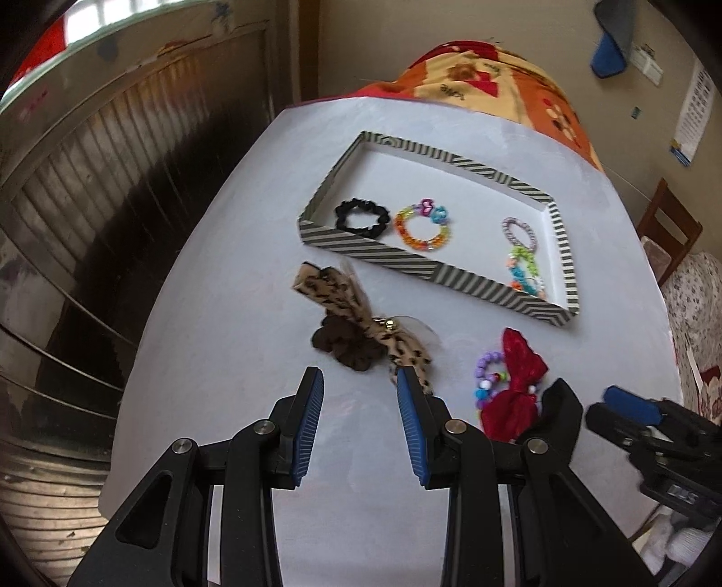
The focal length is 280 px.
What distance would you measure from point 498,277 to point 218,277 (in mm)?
319

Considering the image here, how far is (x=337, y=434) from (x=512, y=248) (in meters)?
0.31

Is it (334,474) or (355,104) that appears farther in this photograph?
(355,104)

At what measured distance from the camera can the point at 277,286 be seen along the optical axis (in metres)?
0.27

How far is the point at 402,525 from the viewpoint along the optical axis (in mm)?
175

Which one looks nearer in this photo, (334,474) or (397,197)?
(334,474)

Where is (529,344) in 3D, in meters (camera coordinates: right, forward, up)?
(0.186, 0.264, -0.046)

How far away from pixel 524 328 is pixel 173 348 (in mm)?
372

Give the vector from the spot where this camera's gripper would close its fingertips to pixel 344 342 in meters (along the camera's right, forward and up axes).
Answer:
(-0.014, 0.094, 0.003)

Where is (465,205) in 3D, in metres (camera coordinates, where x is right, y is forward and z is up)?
(0.149, 0.358, 0.139)

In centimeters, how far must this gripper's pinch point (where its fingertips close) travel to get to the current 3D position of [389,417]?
11.3

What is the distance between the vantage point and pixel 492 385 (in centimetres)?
22.9

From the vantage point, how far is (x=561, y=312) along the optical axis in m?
0.25

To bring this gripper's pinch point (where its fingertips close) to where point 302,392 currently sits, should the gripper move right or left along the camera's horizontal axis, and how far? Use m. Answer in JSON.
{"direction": "left", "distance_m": 0.021}

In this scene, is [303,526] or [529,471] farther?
[303,526]

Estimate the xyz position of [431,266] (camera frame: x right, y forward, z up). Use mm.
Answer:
(69, 266, 36)

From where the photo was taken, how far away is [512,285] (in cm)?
28.8

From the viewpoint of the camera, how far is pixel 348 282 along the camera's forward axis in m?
0.22

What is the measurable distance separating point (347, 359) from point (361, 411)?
46 millimetres

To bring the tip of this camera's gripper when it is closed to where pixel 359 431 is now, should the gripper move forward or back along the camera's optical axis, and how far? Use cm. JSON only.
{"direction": "forward", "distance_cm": 8.3}

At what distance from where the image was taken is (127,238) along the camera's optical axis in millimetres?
280

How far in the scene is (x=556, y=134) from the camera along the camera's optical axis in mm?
413

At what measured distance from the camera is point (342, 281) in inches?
8.60

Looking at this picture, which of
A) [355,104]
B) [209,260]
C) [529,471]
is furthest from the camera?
[355,104]

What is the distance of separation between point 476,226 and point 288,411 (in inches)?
13.33

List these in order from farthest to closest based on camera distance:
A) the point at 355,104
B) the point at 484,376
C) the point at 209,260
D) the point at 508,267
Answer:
the point at 355,104
the point at 508,267
the point at 209,260
the point at 484,376

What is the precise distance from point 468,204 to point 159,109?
480 mm
